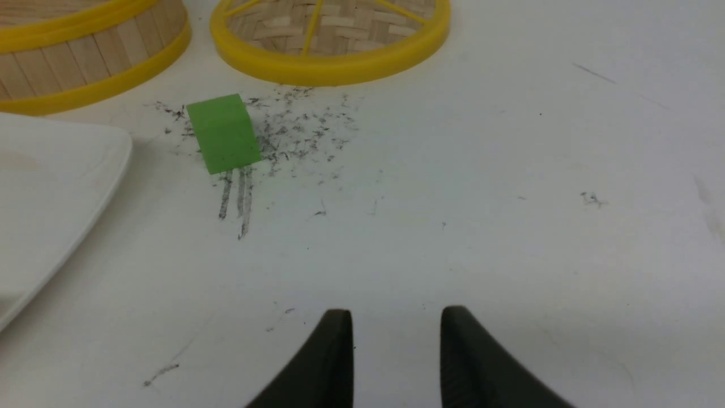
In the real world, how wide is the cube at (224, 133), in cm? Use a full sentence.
Edge to edge, the cube at (224, 133) spans 3.6 cm.
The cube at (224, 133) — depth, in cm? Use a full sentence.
The cube at (224, 133) lies at roughly 32.5 cm from the camera.
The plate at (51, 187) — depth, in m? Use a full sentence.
The plate at (51, 187) lies at roughly 0.325 m from the camera.
